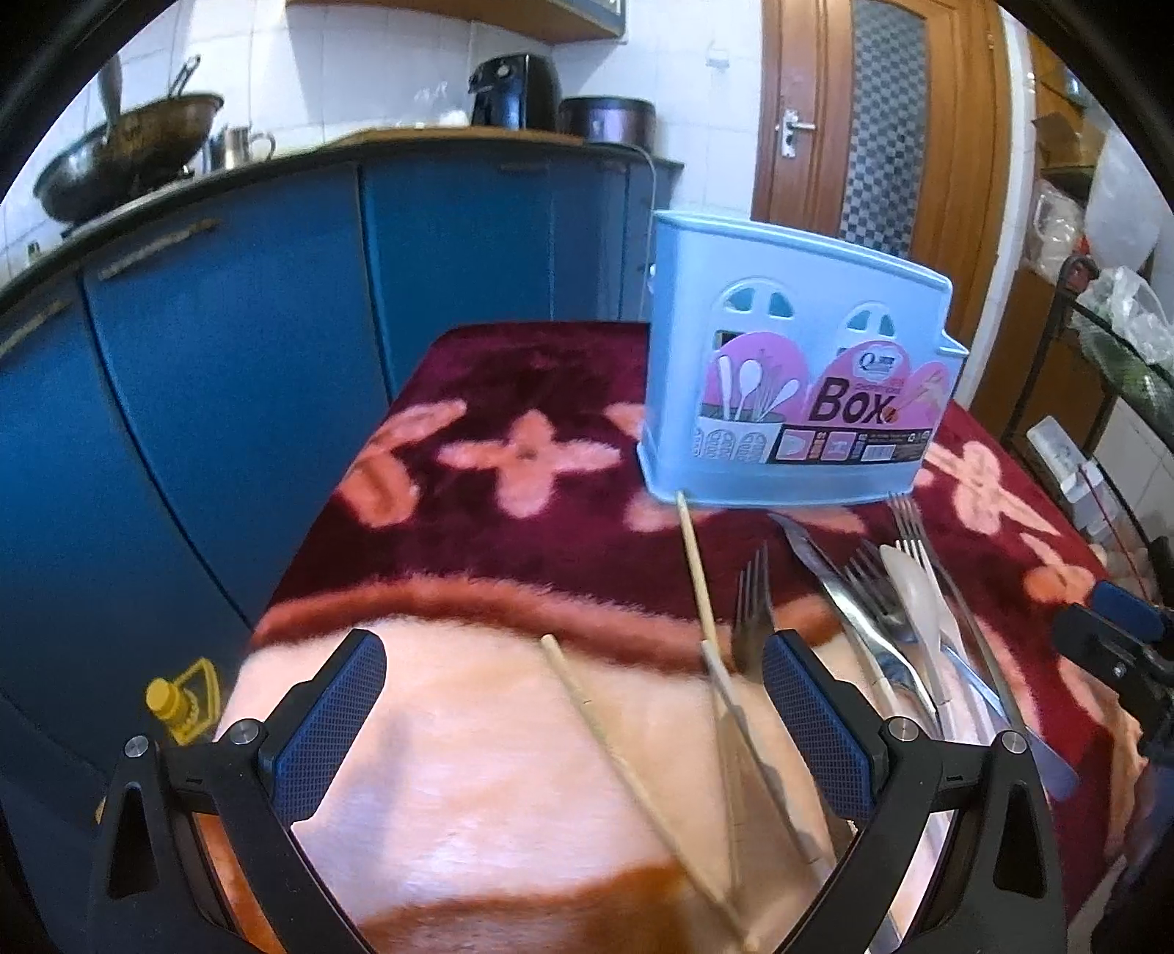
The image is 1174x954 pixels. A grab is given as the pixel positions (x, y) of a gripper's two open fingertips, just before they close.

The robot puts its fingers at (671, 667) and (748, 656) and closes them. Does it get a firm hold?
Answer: Yes

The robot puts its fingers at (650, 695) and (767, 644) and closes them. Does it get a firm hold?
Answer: Yes

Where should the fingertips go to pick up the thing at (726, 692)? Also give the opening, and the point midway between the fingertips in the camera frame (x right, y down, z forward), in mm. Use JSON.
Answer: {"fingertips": [[678, 688], [748, 657]], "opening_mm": 30, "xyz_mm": [48, 60, 148]}

